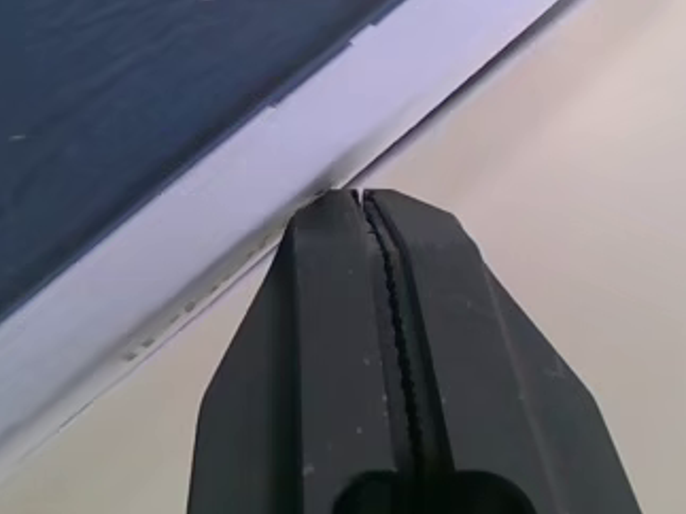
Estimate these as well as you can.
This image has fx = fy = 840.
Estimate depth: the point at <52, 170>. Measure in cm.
8.2 cm.
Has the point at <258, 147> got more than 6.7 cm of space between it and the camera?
Yes.
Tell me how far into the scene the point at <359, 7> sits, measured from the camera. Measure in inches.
3.5 in.
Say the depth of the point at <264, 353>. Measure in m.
0.070 m.
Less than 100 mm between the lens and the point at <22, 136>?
Yes.
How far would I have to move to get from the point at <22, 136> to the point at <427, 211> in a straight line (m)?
0.042 m.
